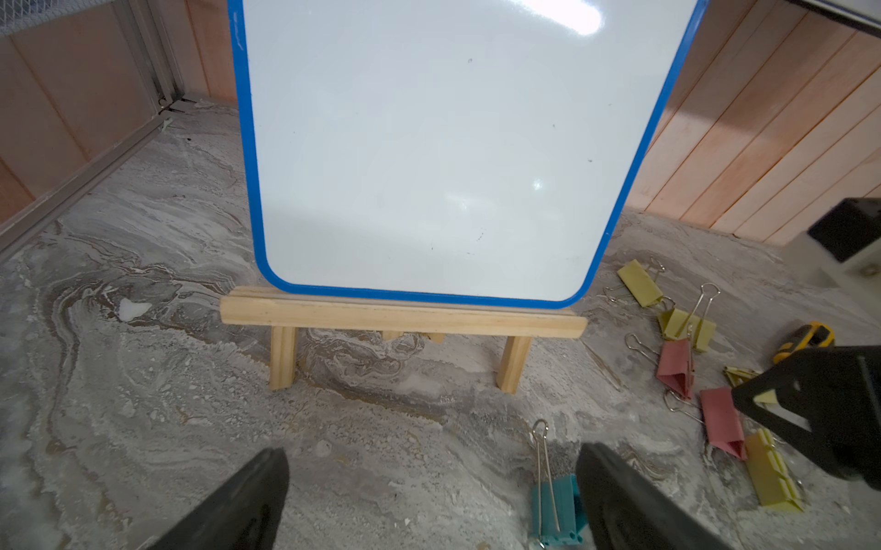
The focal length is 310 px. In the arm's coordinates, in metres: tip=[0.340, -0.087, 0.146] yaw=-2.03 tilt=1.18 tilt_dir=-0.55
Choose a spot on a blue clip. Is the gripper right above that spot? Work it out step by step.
Blue clip: pixel (570, 512)
Going straight down, the gripper lands at: (386, 508)
Error right in the image ≈ 0.100 m
Error up in the image ≈ -0.004 m
Image right, in the arm's axes = (cos(yaw), sin(yaw)) = (cos(-2.03), sin(-2.03)) = (-0.443, -0.896)
Image up, in the arm's axes = (-sin(yaw), cos(yaw)) = (0.896, -0.443)
Move = error right × image right + error up × image up = 0.100 × (-0.443, -0.896) + (-0.004) × (0.896, -0.443) = (-0.048, -0.088) m
Goal = tip + move = (0.340, -0.087) + (-0.048, -0.088) = (0.292, -0.175) m
Length of the move = √((-0.048)² + (-0.088)²) = 0.100 m
Lined up (within 0.02 m)? 0.100 ≥ 0.02, so no
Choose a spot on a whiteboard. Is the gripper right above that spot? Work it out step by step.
Whiteboard: pixel (448, 129)
Going straight down, the gripper lands at: (386, 508)
Error right in the image ≈ -0.001 m
Error up in the image ≈ 0.128 m
Image right, in the arm's axes = (cos(yaw), sin(yaw)) = (cos(-2.03), sin(-2.03)) = (-0.443, -0.896)
Image up, in the arm's axes = (-sin(yaw), cos(yaw)) = (0.896, -0.443)
Move = error right × image right + error up × image up = -0.001 × (-0.443, -0.896) + 0.128 × (0.896, -0.443) = (0.115, -0.056) m
Goal = tip + move = (0.340, -0.087) + (0.115, -0.056) = (0.455, -0.143) m
Length of the move = √(0.115² + (-0.056)²) = 0.128 m
Lined up (within 0.02 m)? 0.128 ≥ 0.02, so no
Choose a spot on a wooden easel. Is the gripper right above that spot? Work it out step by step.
Wooden easel: pixel (252, 304)
Going straight down, the gripper lands at: (386, 508)
Error right in the image ≈ -0.088 m
Error up in the image ≈ 0.075 m
Image right, in the arm's axes = (cos(yaw), sin(yaw)) = (cos(-2.03), sin(-2.03)) = (-0.443, -0.896)
Image up, in the arm's axes = (-sin(yaw), cos(yaw)) = (0.896, -0.443)
Move = error right × image right + error up × image up = -0.088 × (-0.443, -0.896) + 0.075 × (0.896, -0.443) = (0.106, 0.046) m
Goal = tip + move = (0.340, -0.087) + (0.106, 0.046) = (0.446, -0.041) m
Length of the move = √(0.106² + 0.046²) = 0.116 m
Lined up (within 0.02 m)? 0.116 ≥ 0.02, so no
